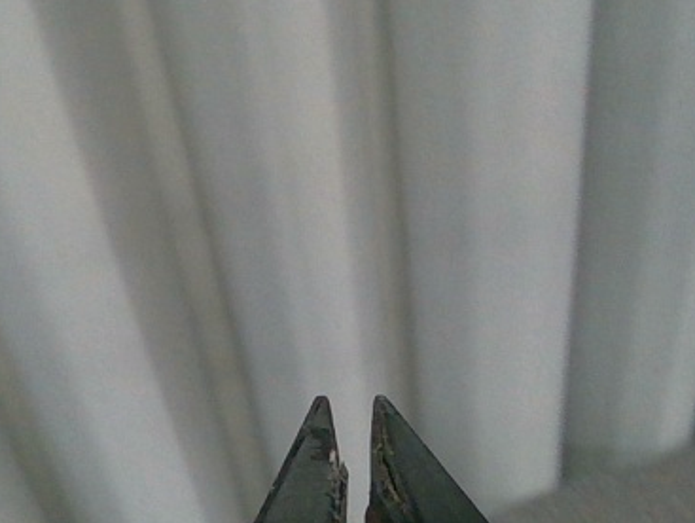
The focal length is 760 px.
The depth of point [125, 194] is 34.0 centimeters.
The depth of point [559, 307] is 46.7 centimeters.
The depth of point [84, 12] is 30.9 centimeters.
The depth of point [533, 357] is 49.0 centimeters.
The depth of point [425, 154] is 42.2 centimeters.
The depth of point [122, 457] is 42.3 centimeters.
